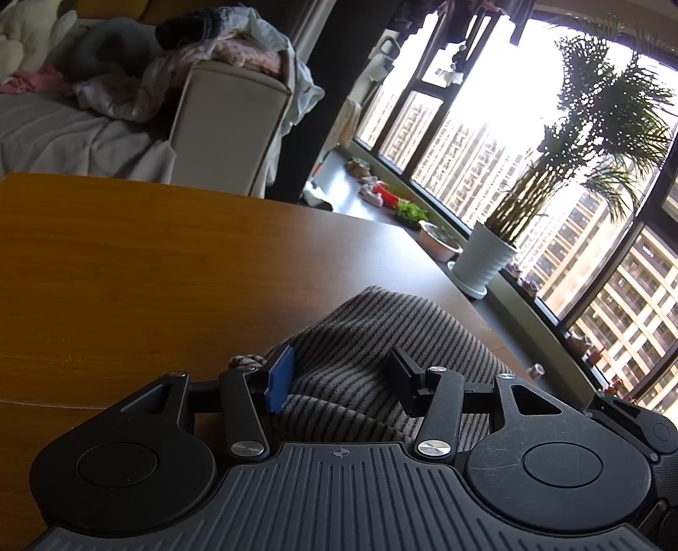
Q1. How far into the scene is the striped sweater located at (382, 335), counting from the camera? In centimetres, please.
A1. About 16.1 centimetres

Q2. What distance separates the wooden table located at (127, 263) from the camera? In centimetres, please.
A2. About 20.4 centimetres

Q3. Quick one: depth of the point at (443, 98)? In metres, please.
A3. About 2.501 metres

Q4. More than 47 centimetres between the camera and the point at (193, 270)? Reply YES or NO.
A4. NO

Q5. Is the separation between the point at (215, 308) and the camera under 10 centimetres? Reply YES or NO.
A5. NO

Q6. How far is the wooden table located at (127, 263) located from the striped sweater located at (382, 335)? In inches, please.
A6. About 7.6 inches

